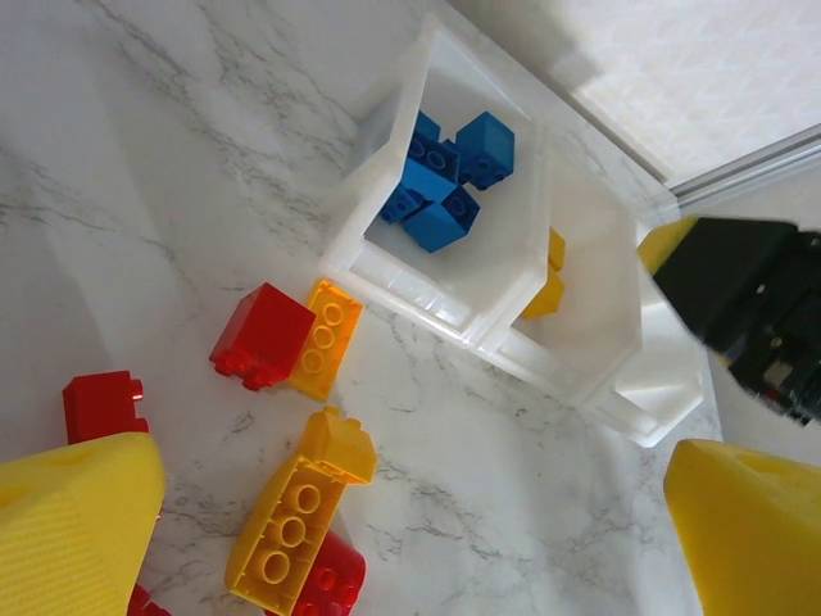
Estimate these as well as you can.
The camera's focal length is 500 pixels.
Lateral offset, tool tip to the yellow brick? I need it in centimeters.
5.0 cm to the left
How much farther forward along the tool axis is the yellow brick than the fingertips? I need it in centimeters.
17.2 cm
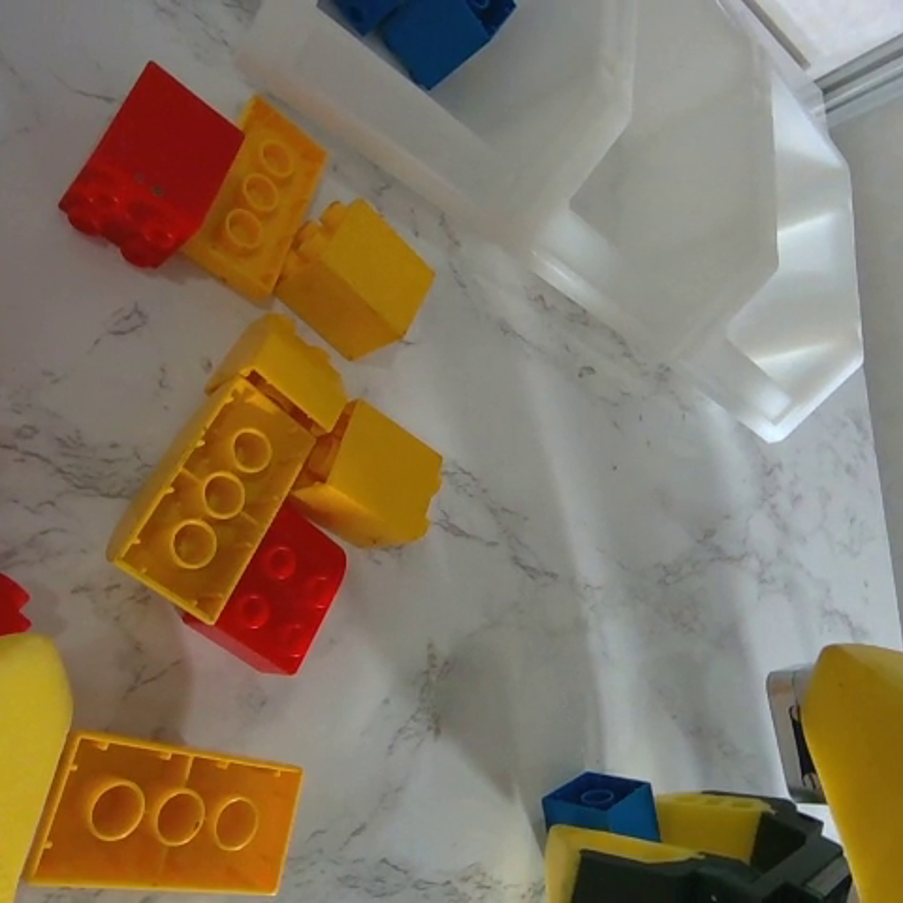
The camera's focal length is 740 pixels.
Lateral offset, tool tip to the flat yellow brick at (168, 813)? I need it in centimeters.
6.6 cm to the left
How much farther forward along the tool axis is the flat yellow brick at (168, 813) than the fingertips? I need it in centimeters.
4.4 cm
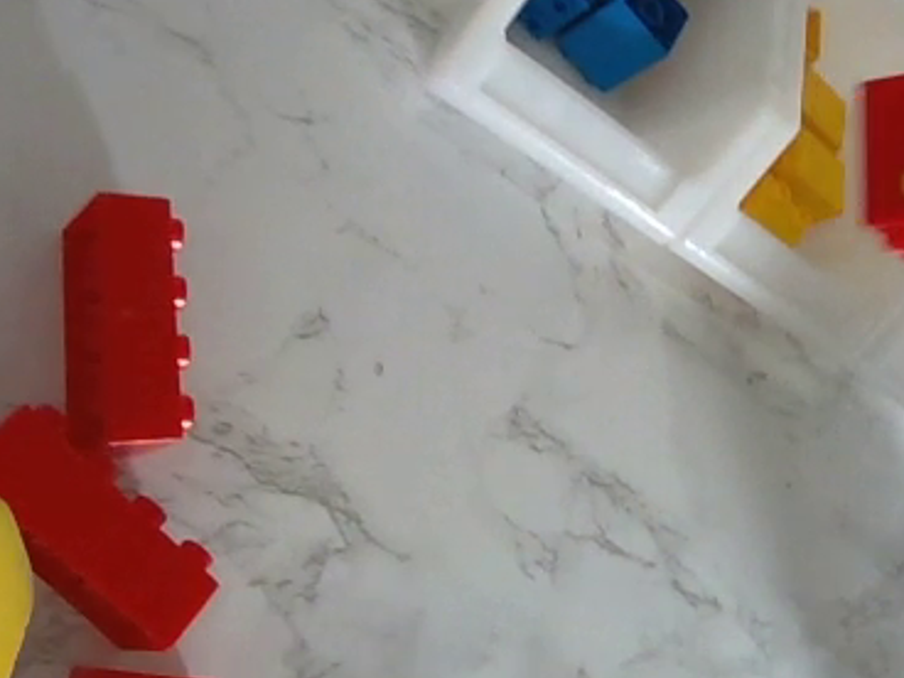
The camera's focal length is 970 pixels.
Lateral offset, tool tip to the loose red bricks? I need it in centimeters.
9.4 cm to the left
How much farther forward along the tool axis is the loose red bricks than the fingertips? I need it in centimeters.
12.7 cm
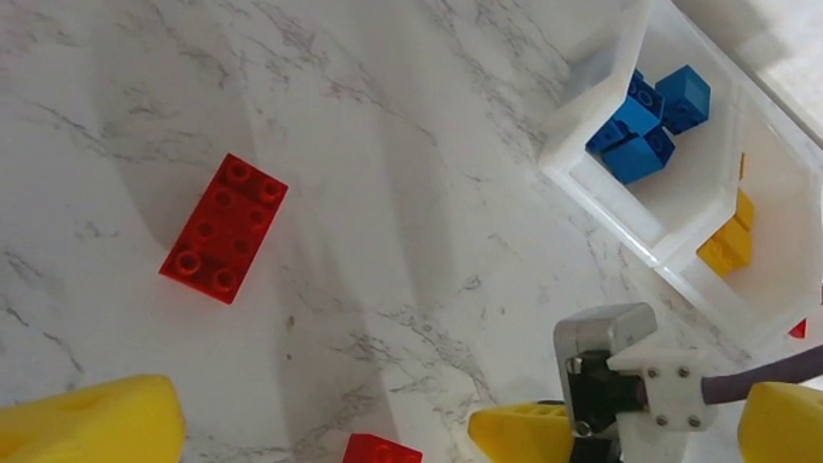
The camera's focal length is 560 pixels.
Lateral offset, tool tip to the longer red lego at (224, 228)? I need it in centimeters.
10.4 cm to the left
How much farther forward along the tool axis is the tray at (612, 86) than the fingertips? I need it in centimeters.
29.1 cm
